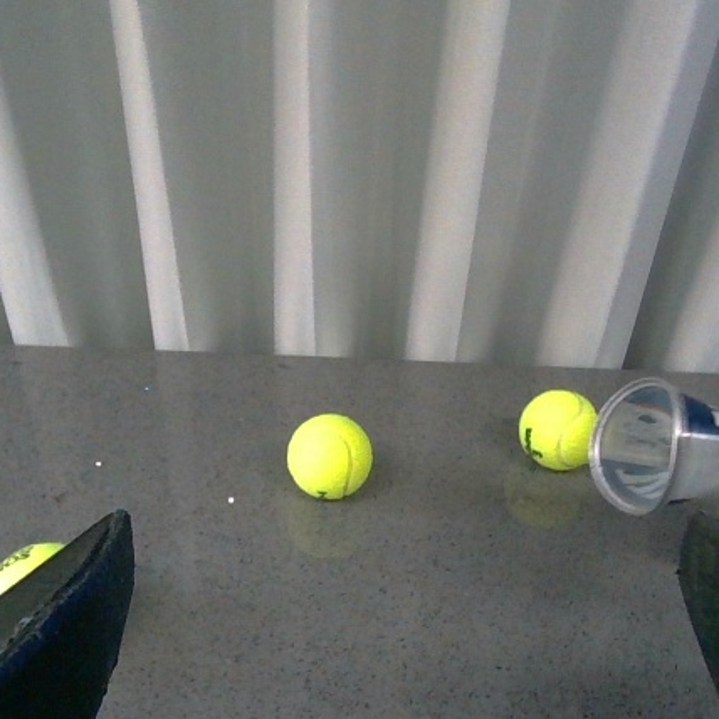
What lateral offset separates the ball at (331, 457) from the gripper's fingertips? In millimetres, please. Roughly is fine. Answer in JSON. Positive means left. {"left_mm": 15}
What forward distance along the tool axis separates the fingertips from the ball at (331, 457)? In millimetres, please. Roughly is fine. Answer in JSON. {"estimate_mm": 340}
